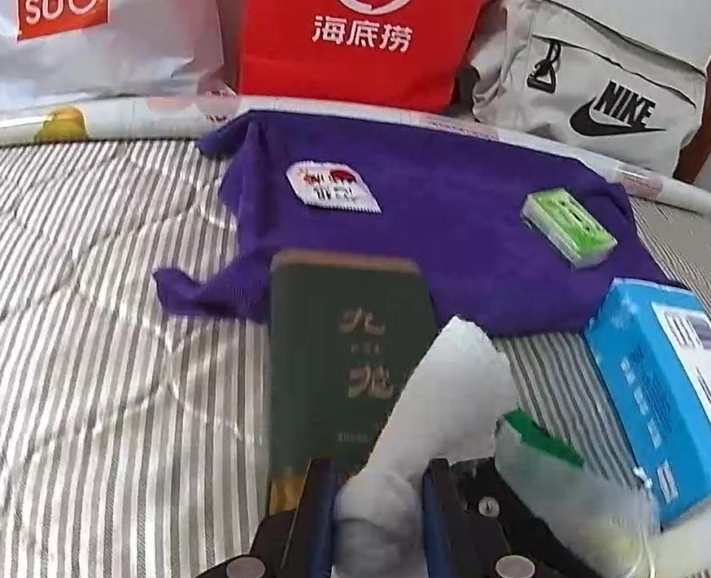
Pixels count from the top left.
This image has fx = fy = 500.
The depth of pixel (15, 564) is 6 in.
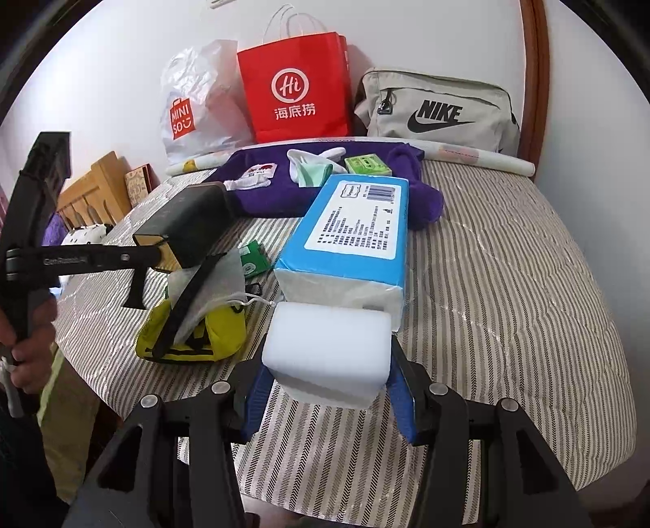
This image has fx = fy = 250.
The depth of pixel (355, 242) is 7 in.
